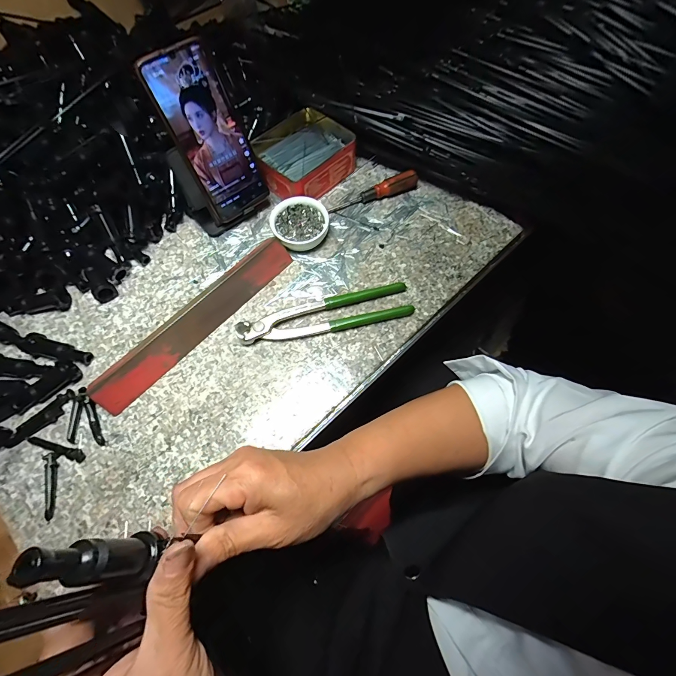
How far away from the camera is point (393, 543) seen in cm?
29.1

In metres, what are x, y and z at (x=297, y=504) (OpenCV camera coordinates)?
(-0.025, 0.105, 0.216)

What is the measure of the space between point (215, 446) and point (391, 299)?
25.2cm

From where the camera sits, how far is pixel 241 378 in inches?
14.58

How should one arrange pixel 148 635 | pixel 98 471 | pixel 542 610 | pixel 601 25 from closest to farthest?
pixel 148 635, pixel 542 610, pixel 98 471, pixel 601 25

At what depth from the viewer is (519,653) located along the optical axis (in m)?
0.19

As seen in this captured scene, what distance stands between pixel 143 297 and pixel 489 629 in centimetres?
44.9

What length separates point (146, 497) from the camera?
323 mm

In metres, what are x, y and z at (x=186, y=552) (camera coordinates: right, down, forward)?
(-0.080, 0.113, 0.181)

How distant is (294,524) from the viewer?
0.21 meters

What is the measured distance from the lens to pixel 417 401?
297 mm

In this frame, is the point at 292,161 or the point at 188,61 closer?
the point at 188,61

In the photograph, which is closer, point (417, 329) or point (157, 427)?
point (157, 427)

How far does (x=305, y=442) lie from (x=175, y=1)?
660mm

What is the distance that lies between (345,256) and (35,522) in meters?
0.42

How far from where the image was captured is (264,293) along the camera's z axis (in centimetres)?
41.4

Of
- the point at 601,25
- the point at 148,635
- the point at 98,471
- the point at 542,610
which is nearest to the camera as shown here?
the point at 148,635

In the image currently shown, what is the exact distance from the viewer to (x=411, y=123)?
0.44m

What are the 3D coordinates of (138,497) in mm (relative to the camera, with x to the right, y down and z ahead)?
(-188, 150, 323)

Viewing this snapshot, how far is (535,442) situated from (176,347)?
1.174 feet

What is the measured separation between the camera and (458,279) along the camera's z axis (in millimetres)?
423

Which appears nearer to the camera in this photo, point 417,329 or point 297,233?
point 417,329

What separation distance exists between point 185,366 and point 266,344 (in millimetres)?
91
